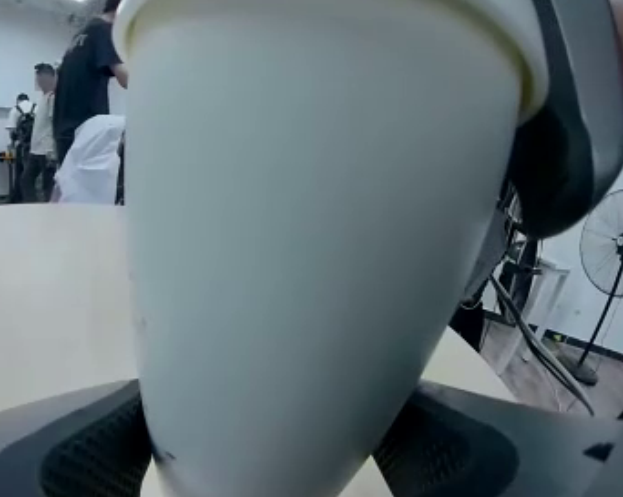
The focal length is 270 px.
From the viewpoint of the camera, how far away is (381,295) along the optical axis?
0.051 meters

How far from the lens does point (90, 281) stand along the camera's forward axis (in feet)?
0.854

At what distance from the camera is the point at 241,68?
0.130 feet

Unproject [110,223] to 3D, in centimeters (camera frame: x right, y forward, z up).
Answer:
(-43.3, 49.8, 5.7)

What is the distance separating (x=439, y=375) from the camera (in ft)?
0.818

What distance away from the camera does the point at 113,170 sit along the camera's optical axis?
2.347 feet

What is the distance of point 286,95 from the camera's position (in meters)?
0.041

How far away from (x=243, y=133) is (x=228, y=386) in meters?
0.050

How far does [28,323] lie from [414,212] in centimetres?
29.6

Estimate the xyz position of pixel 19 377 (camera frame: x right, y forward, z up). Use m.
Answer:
(-0.194, 0.113, -0.091)

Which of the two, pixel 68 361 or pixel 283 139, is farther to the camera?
pixel 68 361

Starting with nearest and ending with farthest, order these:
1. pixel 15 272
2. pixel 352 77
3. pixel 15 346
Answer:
pixel 352 77 → pixel 15 346 → pixel 15 272

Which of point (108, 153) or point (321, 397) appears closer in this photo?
point (321, 397)

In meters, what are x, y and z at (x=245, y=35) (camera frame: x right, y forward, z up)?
(-0.010, 0.039, 0.036)

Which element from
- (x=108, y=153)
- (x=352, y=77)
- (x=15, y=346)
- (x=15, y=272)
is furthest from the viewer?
(x=108, y=153)

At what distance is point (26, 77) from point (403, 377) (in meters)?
5.605

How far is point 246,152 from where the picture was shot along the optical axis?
0.138 ft

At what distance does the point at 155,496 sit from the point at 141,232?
0.501 ft

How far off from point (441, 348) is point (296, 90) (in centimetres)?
33.4

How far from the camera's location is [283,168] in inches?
1.68

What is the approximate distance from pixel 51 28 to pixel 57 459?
5.910m

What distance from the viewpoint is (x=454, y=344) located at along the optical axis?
0.316m

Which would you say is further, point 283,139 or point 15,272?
point 15,272
